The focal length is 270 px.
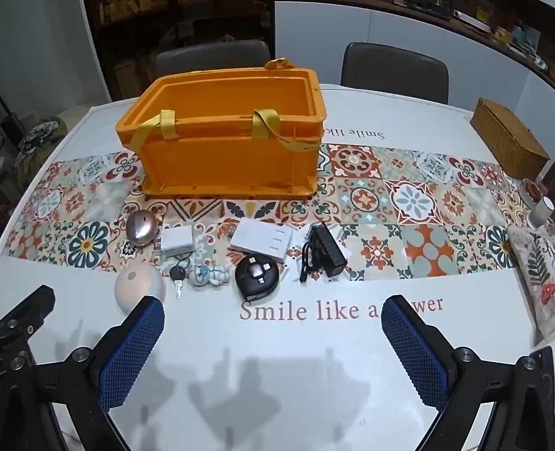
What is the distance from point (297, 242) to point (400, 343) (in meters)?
0.284

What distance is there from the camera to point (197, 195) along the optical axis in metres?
0.427

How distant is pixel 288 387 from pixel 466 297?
285 mm

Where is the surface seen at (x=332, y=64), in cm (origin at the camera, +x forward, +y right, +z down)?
(97.9, 24.2, -69.5)

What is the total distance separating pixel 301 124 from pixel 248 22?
1.331 m

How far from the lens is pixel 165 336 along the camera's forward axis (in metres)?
0.290

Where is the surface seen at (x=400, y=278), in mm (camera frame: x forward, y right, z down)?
(336, 171, 74)

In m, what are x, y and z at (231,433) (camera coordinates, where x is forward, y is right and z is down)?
(0.223, -0.049, 0.230)

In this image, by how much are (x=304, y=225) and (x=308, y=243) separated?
0.144ft

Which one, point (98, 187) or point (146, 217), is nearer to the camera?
point (146, 217)

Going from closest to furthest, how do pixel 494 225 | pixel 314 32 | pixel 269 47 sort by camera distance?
pixel 494 225
pixel 314 32
pixel 269 47

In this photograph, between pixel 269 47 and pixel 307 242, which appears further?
pixel 269 47

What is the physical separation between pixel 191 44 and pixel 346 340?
53.38 inches

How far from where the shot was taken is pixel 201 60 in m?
0.677

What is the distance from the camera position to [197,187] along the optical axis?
1.361ft

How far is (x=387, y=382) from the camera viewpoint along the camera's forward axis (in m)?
0.255

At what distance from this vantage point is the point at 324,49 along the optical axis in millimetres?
921

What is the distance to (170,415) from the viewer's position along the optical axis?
0.757ft

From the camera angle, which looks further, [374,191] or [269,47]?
[269,47]

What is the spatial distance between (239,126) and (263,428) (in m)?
0.357

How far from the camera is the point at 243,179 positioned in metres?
0.403

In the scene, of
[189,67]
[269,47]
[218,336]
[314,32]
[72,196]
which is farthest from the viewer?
[269,47]

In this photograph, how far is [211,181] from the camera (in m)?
0.407
